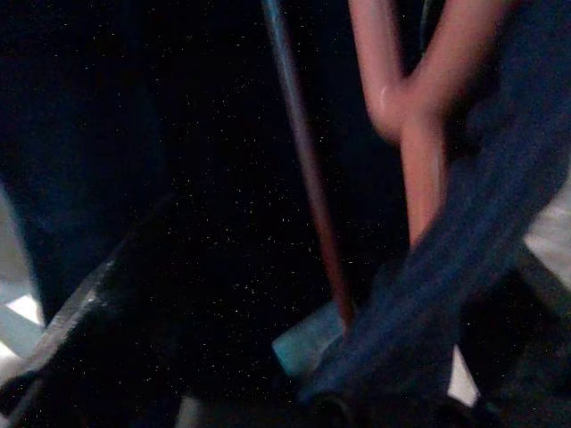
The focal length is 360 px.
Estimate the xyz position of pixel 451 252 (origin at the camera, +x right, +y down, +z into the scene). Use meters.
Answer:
(0.027, 0.007, 0.059)

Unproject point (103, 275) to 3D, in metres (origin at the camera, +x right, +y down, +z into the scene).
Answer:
(-0.035, 0.013, 0.070)

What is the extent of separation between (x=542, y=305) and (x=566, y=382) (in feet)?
0.038

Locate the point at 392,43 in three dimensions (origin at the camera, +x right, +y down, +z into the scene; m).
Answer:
(0.021, -0.033, 0.070)

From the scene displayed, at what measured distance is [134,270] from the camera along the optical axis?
0.071 m

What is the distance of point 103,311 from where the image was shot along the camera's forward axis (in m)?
0.063

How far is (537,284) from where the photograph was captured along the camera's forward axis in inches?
2.40

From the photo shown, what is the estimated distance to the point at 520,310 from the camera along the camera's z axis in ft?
0.203

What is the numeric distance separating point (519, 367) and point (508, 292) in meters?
0.012

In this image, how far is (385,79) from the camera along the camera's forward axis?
0.070 m

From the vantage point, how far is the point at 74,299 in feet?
0.218

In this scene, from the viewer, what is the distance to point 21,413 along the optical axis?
60 mm

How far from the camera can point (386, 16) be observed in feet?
0.223

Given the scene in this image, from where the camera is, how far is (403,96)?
6.7cm

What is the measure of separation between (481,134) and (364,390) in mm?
47
